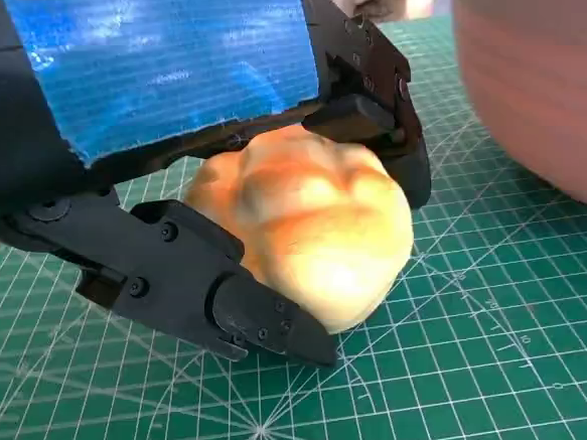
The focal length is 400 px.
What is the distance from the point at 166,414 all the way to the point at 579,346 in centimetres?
12.7

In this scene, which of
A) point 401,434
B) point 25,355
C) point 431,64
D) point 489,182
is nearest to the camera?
point 401,434

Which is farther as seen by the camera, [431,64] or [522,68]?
[431,64]

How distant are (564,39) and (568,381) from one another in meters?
0.10

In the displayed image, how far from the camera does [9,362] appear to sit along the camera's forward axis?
0.14 m

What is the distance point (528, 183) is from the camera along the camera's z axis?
0.579ft

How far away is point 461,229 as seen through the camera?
0.528ft

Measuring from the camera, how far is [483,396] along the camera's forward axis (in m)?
0.11

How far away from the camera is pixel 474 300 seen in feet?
0.44

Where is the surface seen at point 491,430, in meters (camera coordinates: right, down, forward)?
(0.054, 0.057, 0.105)

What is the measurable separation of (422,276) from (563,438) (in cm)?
6.1

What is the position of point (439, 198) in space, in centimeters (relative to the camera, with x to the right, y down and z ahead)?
(6.5, -0.9, 17.6)

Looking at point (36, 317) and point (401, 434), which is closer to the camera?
point (401, 434)

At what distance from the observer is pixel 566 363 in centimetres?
11.6

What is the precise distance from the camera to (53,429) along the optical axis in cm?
11.8

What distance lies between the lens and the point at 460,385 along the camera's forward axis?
11.5 centimetres

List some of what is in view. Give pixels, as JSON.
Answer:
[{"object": "bun", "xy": [317, 234]}]

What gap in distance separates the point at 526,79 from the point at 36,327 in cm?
19.4
